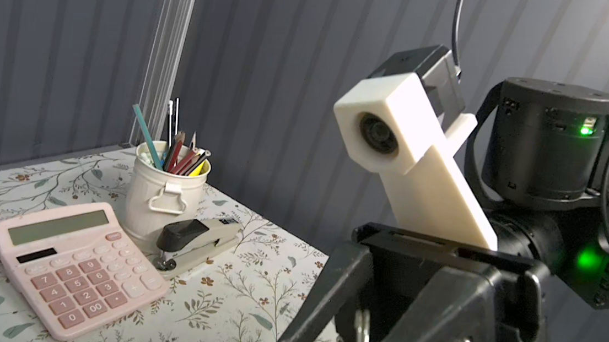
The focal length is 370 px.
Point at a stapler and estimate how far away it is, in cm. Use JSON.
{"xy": [195, 239], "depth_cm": 48.4}
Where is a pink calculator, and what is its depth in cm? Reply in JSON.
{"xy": [81, 273], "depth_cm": 39.7}
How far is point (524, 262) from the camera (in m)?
0.159
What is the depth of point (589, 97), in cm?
20.0
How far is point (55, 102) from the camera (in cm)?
58.1
